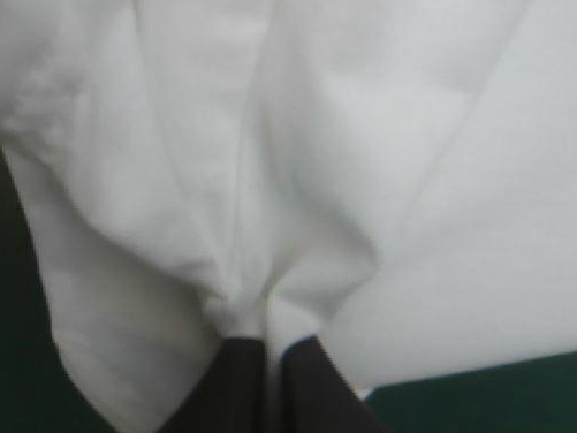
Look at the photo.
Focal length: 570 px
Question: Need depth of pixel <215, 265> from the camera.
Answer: Roughly 11.6 cm from the viewpoint.

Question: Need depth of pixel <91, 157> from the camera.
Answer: Roughly 11.6 cm from the viewpoint.

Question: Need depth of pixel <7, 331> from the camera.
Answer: Roughly 14.5 cm from the viewpoint.

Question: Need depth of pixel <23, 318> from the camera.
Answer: Roughly 14.4 cm from the viewpoint.

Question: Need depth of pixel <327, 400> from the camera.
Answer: Roughly 8.5 cm from the viewpoint.

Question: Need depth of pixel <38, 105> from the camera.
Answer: Roughly 11.6 cm from the viewpoint.

